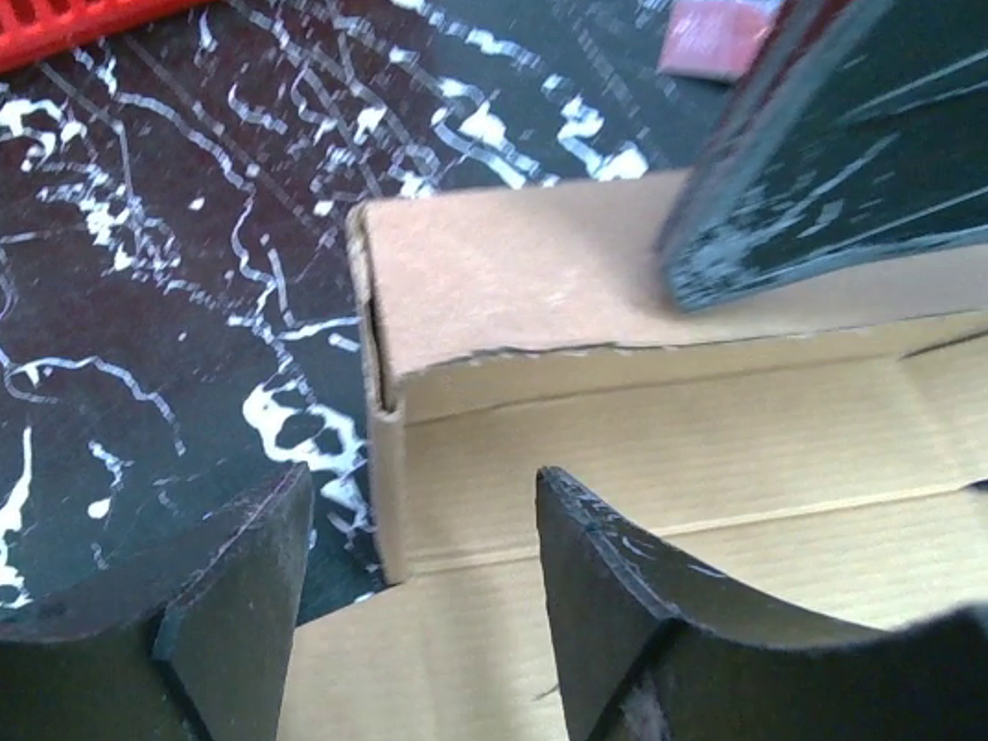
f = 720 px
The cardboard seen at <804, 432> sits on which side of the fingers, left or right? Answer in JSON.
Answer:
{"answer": "right"}
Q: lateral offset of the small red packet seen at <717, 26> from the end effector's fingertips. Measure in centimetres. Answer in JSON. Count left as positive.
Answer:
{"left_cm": -13.8}
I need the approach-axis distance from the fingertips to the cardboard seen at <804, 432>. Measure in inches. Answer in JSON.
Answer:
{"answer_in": 2.1}
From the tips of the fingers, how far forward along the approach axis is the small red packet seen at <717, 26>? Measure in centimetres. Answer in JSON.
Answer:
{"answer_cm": 27.2}
